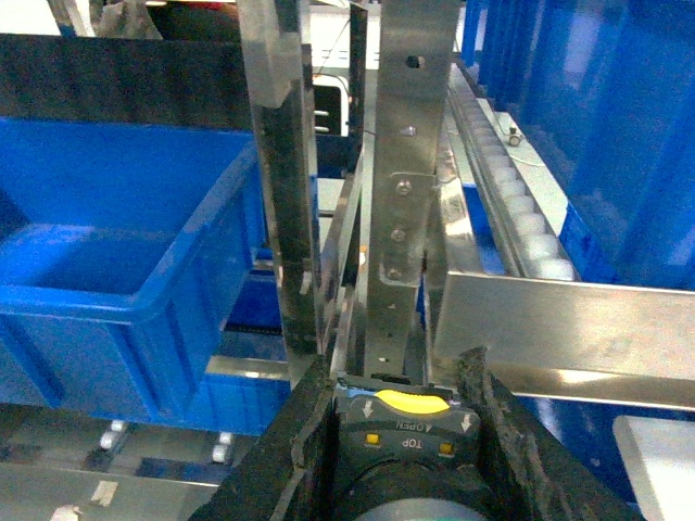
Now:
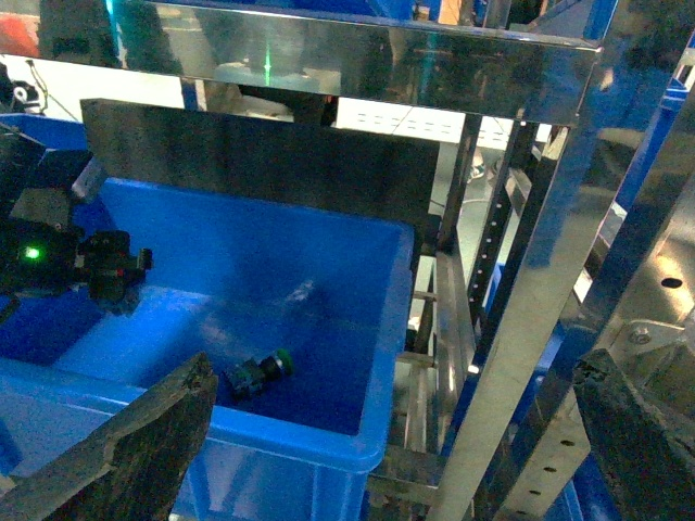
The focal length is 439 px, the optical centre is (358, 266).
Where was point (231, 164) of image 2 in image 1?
[80, 88]
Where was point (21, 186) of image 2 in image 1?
out of view
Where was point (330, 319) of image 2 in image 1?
hidden
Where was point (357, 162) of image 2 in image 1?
[200, 74]
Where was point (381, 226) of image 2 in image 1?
[233, 137]
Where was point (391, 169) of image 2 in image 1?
[233, 79]
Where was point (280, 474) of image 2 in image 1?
[87, 345]
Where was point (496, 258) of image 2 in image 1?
hidden
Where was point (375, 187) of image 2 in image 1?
[222, 98]
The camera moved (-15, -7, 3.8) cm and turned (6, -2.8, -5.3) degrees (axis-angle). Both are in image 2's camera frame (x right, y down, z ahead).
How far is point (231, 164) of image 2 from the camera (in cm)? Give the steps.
Match in image 1: (80, 88)
Lens distortion: small
With the camera's turn undone = (80, 88) rotated by (-6, 2.8, 5.3) degrees = (133, 122)
Disparity in x = 133 - 231 = -98 px
Pixels from centre = 133 - 358 = -225 px
Depth = (focal length · move right - pixels from centre · move ahead) / disparity = (439 · (-15) - (-225) · 3.8) / (-98) = (-6585 - (-855)) / (-98) = -5730 / (-98) = 58.5 cm
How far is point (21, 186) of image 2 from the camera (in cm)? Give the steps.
Match in image 1: out of view, so can't triangulate
Depth by eye ≈ 26.4 cm
